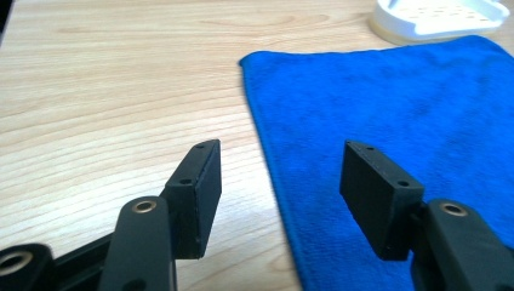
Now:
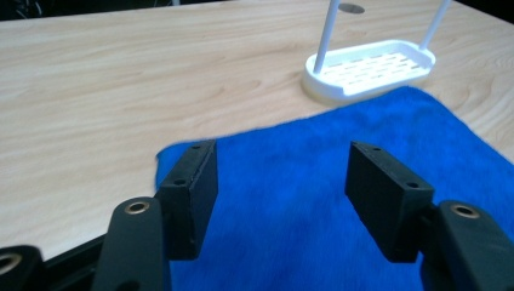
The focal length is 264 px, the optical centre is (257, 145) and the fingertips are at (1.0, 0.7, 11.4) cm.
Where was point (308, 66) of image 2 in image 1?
[380, 2]
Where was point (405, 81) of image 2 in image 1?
[474, 30]
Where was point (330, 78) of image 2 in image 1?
[404, 14]
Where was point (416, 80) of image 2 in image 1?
[485, 31]
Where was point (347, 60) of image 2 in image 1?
[419, 4]
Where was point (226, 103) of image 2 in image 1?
[297, 29]
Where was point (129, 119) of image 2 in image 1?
[207, 30]
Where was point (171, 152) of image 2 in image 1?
[256, 59]
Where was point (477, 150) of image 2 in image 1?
out of view
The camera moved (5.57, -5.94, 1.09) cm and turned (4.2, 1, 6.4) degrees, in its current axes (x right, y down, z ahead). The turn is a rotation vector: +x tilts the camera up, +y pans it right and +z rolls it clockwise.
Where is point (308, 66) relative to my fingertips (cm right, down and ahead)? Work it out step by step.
Match in image 1: (380, 2)
Lens distortion: small
With the camera's turn undone = (380, 2) rotated by (-4.2, -1, -6.4) degrees = (355, 15)
Shift in y = 15 - 66 = -51 px
Pixels from centre = 15 - 145 = -130 px
Depth = (focal length * move down - pixels from centre * move ahead) / shift = (264 * (-5.94) - (-130) * 1.09) / (-51) = (-1568.16 - (-141.7)) / (-51) = -1426.46 / (-51) = 28.0 cm
Right of the camera = (x - centre x) * depth / focal length = (308 - 257) * 28.0 / 264 = 5.4 cm
Down from the camera = (y - centre y) * depth / focal length = (66 - 145) * 28.0 / 264 = -8.4 cm
From the fingertips = (right, down, depth) - fingertips = (5.4, -8.4, 28.0) - (1.0, 0.7, 11.4) = (4.4, -9.1, 16.6) cm
Is that point where the fingertips would close? no
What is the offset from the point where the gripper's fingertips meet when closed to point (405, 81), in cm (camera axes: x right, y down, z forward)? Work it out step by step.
Match in image 1: (474, 30)
Lens distortion: small
With the camera's turn undone = (474, 30) rotated by (-4.2, -1, -6.4) degrees = (447, 32)
Shift in y = 32 - 81 = -49 px
Pixels from centre = 32 - 145 = -113 px
Depth = (focal length * move down - pixels from centre * move ahead) / shift = (264 * (-5.94) - (-113) * 1.09) / (-49) = (-1568.16 - (-123.17)) / (-49) = -1444.99 / (-49) = 29.5 cm
Right of the camera ≈ 16.7 cm
Down from the camera ≈ -7.2 cm
From the fingertips = (right, down, depth) - fingertips = (16.7, -7.2, 29.5) - (1.0, 0.7, 11.4) = (15.7, -7.9, 18.1) cm
Is that point where the fingertips would close? no
